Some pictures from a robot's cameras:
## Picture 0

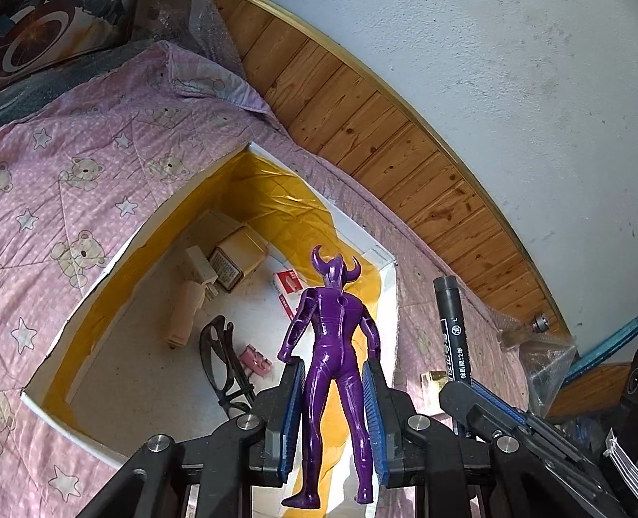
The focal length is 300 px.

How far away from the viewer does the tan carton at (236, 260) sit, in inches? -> 11.9 in
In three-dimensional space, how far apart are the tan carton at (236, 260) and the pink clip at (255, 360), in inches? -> 4.1 in
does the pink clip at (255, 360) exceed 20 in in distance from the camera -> no
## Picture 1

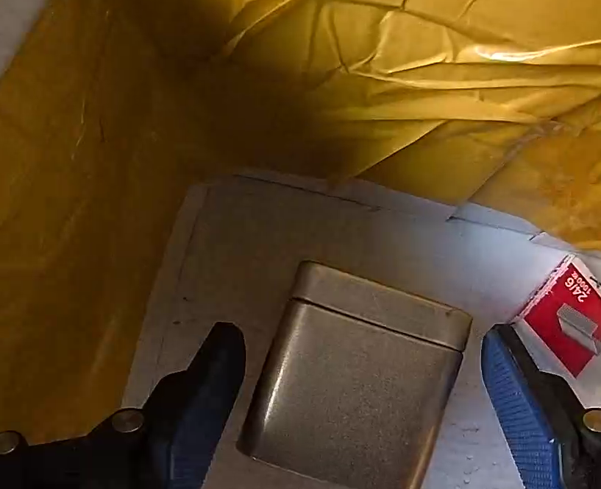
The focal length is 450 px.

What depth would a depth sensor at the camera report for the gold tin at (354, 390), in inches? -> 4.1 in
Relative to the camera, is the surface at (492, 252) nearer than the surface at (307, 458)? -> no
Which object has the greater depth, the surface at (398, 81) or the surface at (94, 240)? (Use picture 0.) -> the surface at (398, 81)
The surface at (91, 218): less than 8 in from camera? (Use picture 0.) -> no
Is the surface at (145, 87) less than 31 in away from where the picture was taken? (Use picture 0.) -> yes
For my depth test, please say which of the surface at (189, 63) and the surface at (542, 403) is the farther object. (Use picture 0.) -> the surface at (542, 403)
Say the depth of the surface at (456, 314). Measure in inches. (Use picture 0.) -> 5.8 in
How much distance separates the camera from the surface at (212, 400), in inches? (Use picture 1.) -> 3.8 in
